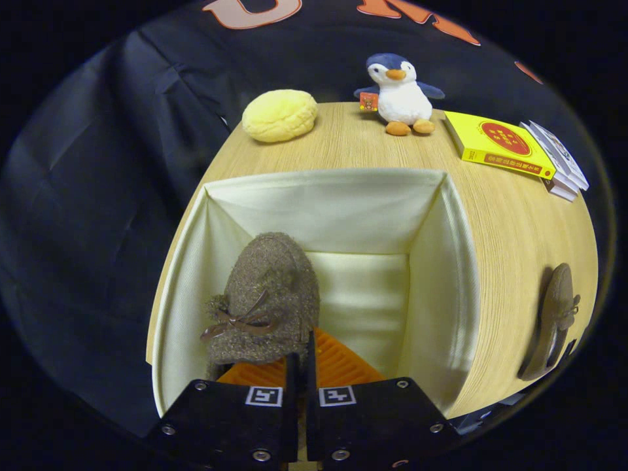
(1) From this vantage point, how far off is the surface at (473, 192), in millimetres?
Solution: Its depth is about 291 millimetres.
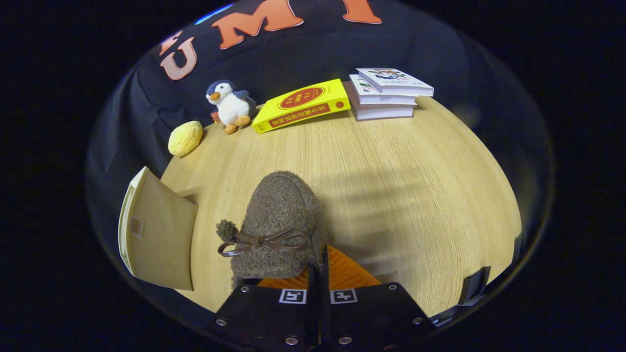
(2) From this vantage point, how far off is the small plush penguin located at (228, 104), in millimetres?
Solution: Its depth is about 403 millimetres.
